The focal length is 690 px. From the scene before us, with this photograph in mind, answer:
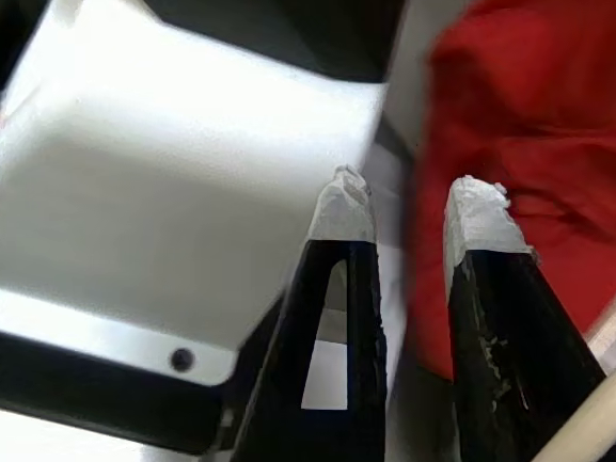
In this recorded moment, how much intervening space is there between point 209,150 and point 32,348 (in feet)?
0.73

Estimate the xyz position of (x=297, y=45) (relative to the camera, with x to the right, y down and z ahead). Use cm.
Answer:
(-0.2, -3.2, 12.0)

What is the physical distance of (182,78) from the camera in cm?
13.2

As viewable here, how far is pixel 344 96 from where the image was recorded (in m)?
0.13

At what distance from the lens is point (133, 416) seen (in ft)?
1.06

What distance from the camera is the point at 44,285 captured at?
29.7 centimetres

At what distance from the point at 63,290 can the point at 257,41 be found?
0.21 m

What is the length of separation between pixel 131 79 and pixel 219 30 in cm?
2.1

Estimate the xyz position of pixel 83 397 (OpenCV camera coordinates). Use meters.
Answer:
(-0.101, 0.076, 0.320)

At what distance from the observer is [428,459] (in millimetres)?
559

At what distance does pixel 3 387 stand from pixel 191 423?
3.32 inches

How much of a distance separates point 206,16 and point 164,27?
1.5 cm

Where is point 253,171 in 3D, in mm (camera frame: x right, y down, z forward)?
(-11, -12, 145)

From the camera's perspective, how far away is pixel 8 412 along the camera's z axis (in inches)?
12.37

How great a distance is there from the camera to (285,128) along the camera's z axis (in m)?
0.13

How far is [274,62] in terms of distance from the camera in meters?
0.13

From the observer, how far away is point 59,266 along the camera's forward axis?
0.26m
